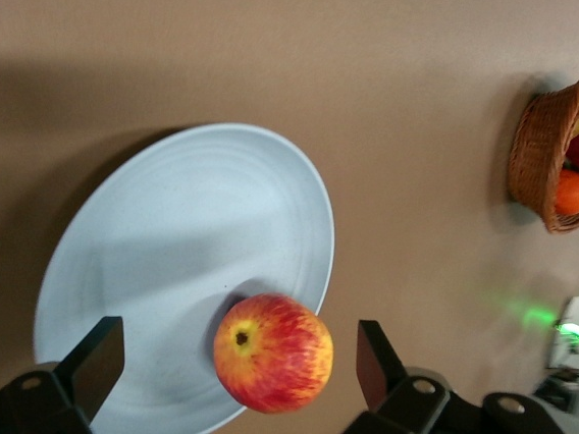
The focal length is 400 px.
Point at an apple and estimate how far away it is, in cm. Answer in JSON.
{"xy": [273, 346], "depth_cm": 23.1}
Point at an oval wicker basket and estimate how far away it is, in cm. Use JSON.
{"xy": [546, 122], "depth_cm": 52.3}
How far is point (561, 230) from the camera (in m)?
0.59
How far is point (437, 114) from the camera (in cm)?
40.5
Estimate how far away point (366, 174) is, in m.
0.35
